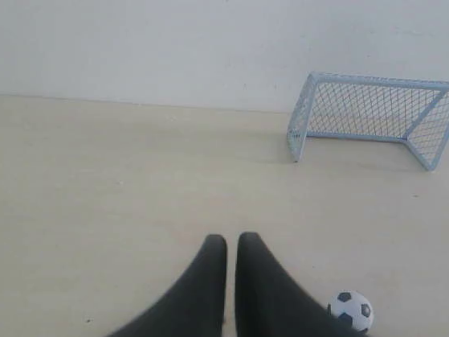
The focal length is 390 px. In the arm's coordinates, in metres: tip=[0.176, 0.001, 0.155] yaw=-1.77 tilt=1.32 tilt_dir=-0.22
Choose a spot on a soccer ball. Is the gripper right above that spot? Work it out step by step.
Soccer ball: pixel (350, 311)
Spot straight below the gripper: below the image
Offset right in the image ≈ 0.104 m
Offset up in the image ≈ 0.111 m
Image right, in the arm's axes = (cos(yaw), sin(yaw)) = (cos(-1.77), sin(-1.77)) = (-0.198, -0.980)
Image up, in the arm's axes = (-sin(yaw), cos(yaw)) = (0.980, -0.198)
Move = offset right × image right + offset up × image up = 0.104 × (-0.198, -0.980) + 0.111 × (0.980, -0.198) = (0.088, -0.124) m
New position = tip + move = (0.176, 0.001) + (0.088, -0.124) = (0.264, -0.123) m
Distance to move = √(0.088² + (-0.124)²) = 0.152 m
Lined up (within 0.02 m)? 0.152 ≥ 0.02, so no
